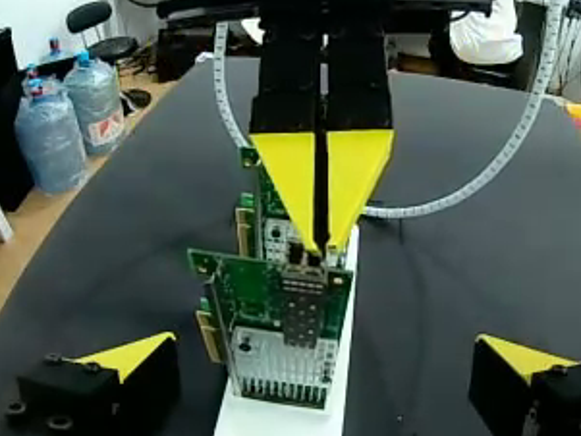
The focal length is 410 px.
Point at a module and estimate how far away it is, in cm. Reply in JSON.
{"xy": [276, 298], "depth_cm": 15.9}
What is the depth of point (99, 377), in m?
0.068
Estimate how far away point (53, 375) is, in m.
0.063
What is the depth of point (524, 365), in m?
0.081
